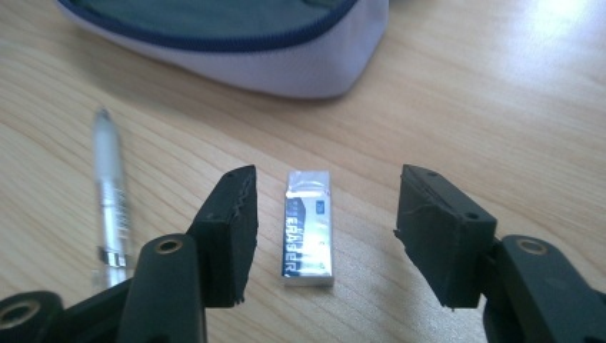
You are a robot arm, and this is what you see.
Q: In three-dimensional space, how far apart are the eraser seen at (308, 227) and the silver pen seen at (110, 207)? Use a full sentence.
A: The straight-line distance between the eraser seen at (308, 227) and the silver pen seen at (110, 207) is 82 mm.
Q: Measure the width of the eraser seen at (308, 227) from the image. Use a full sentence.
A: To grasp the eraser seen at (308, 227), the gripper must open about 18 mm.
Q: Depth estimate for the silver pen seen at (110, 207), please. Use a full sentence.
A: In camera coordinates, the silver pen seen at (110, 207) has a depth of 127 mm.
